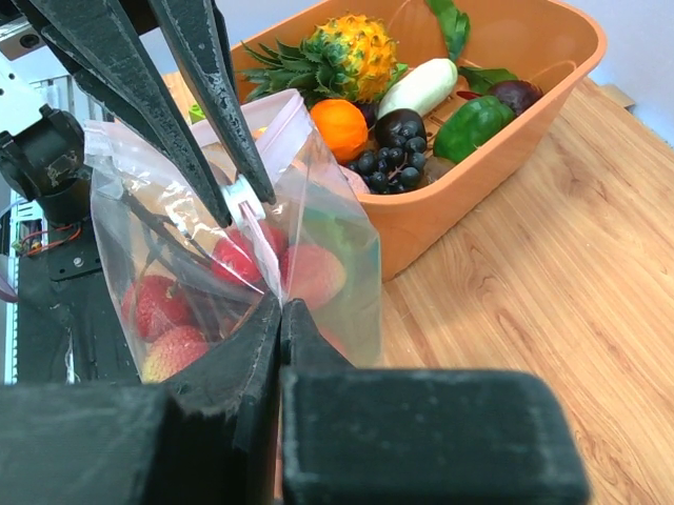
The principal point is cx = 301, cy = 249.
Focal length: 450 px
Prompt: Express the pineapple's location in a fingertip-centered frame whose axes match the camera (x forward, y right, z up). Units: centimeters.
Response: (31.9, 4.7, 21.0)

Prompt: Tell me the x, y, z offset in centimeters from the gripper's fingertips to the green pepper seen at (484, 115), along camera axes x forward, y right, z up.
Response: (33.9, 20.5, 16.5)

